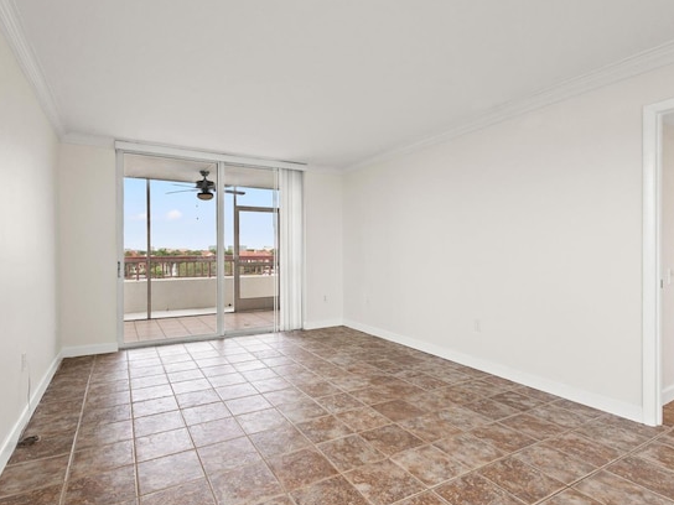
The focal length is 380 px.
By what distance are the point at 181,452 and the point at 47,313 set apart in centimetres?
212

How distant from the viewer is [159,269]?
646 centimetres

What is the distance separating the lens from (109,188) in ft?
14.1

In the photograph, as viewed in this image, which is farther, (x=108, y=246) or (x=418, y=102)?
(x=108, y=246)

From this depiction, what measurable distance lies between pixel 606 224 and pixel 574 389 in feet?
4.23

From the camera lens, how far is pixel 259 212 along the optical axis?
6643 mm

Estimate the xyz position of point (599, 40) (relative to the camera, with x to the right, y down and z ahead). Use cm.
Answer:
(163, -133, 241)

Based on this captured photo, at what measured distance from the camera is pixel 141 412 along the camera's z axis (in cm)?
272

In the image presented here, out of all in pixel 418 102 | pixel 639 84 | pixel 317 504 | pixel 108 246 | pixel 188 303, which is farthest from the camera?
pixel 188 303

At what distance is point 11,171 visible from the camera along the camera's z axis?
2234 mm

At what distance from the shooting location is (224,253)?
509cm

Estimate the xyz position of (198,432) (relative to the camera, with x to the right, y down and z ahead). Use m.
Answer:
(-0.90, 1.17, 2.44)

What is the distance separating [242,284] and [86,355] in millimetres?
3175

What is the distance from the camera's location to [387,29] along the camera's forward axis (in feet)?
7.40

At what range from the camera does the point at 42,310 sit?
3090 mm

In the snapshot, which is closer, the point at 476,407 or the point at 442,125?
the point at 476,407

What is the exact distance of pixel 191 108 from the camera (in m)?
3.40

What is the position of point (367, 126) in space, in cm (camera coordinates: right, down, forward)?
(32, -134, 402)

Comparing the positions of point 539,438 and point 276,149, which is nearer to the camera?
point 539,438

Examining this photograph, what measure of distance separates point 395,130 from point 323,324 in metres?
3.06

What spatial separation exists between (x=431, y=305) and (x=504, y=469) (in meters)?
2.37

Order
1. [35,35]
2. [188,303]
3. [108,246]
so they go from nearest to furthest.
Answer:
1. [35,35]
2. [108,246]
3. [188,303]

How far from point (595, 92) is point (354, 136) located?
2.26 m
